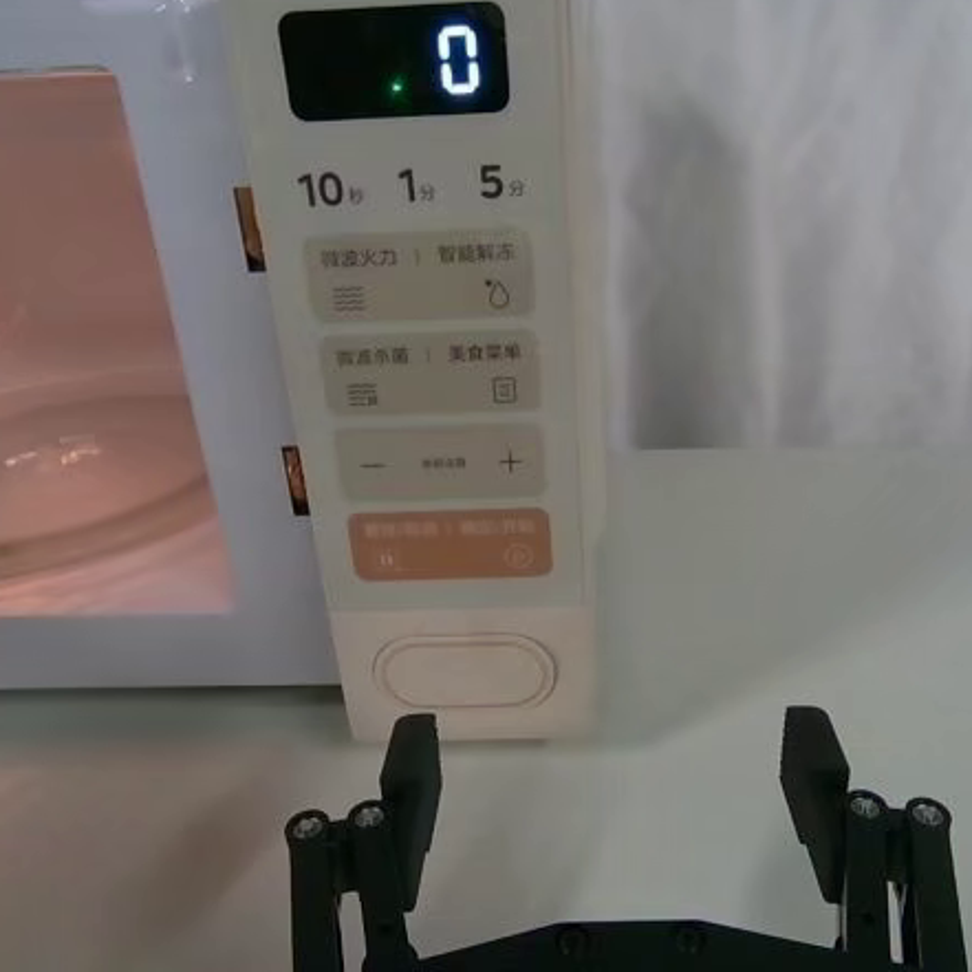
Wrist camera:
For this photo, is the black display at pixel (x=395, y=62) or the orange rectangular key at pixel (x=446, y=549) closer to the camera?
The black display is nearer the lens.
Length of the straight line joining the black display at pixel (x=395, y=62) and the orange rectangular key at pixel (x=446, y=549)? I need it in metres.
That's roughly 0.131 m.
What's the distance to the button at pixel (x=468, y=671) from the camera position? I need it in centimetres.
About 27.3 cm.
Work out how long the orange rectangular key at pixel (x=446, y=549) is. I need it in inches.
Looks like 2.3 in.
